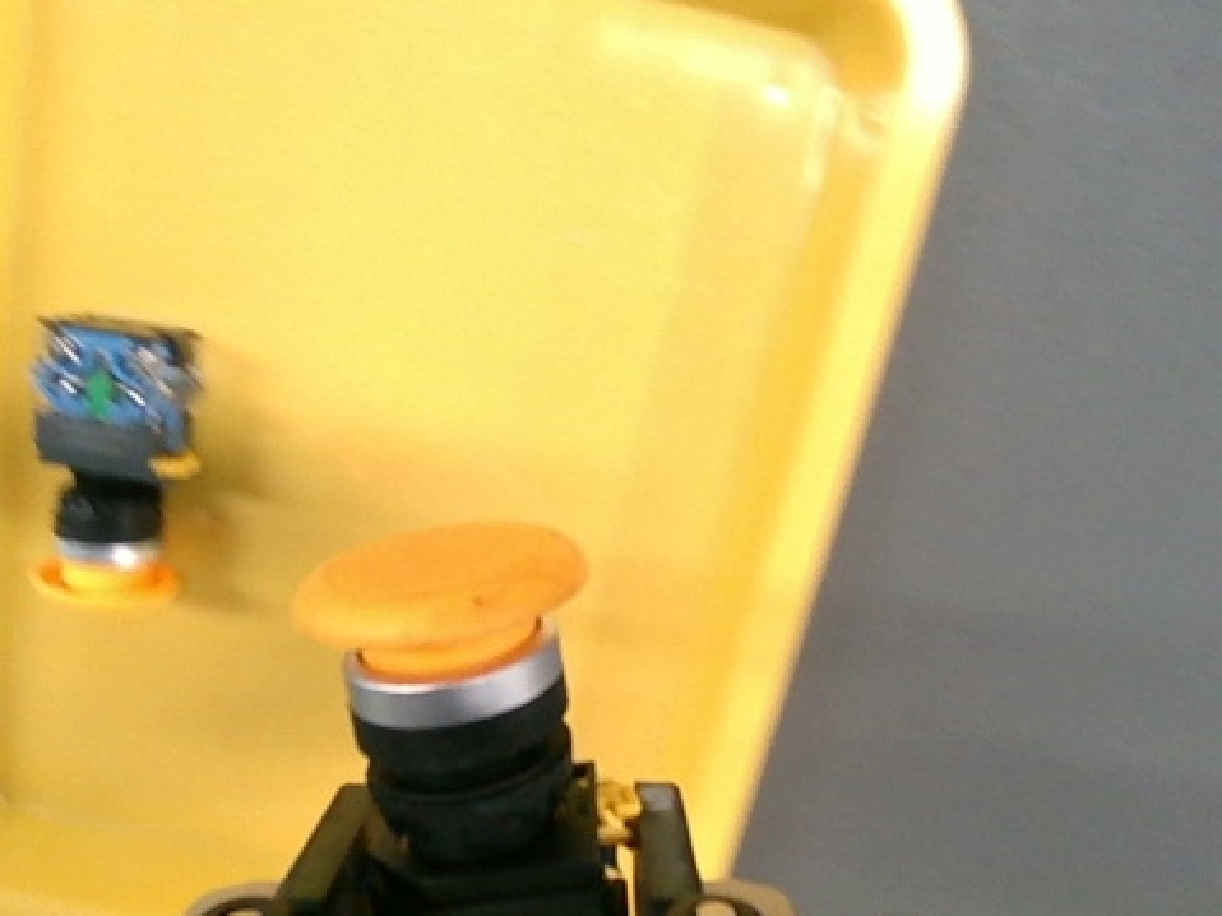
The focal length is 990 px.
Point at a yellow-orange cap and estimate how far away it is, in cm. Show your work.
Location: (445, 600)
Edges: (294, 621), (580, 586)
Apparent span = sqrt((580 - 294)^2 + (621 - 586)^2) = 288 px
Physical span ≈ 3.8 cm
Distance = focal length * physical span / apparent span = 990 * 3.8 / 288 = 13.1 cm
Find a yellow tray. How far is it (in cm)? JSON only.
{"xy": [529, 192], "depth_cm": 27.2}
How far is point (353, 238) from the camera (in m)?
0.28
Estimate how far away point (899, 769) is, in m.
0.32
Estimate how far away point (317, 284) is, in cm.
28.2
